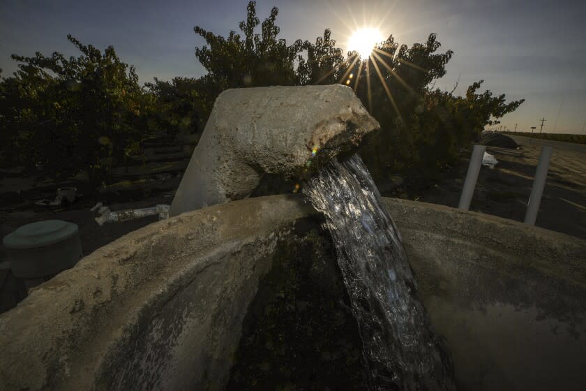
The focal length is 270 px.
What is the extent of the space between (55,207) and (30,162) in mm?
1308

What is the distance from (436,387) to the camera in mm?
1743

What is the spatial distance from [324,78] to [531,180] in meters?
7.62

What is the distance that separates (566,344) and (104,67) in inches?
329

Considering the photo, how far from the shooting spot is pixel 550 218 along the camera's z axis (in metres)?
5.52

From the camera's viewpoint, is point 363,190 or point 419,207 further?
point 419,207

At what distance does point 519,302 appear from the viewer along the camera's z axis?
1.89m

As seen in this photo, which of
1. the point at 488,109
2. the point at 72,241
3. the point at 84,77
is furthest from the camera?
the point at 488,109

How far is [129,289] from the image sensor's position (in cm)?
112

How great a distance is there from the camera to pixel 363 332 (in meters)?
1.89

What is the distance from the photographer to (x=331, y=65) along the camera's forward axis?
6191 mm

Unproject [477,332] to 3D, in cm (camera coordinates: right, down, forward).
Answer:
(143, 107, 208)

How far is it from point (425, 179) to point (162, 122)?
7491 mm

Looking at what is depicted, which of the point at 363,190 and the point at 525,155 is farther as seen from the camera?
the point at 525,155

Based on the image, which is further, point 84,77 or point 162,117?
point 162,117

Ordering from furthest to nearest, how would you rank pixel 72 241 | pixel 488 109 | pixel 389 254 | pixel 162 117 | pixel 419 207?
1. pixel 488 109
2. pixel 162 117
3. pixel 72 241
4. pixel 419 207
5. pixel 389 254

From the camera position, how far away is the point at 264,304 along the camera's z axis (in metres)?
2.13

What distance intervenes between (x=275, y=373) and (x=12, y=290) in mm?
3256

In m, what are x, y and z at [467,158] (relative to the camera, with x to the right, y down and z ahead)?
(8.51, -1.78, 13.02)

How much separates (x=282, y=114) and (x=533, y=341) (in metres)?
2.32

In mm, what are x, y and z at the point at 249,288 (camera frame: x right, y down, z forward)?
(-311, 665, 1908)

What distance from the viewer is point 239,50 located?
5473mm

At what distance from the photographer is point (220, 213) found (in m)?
1.65
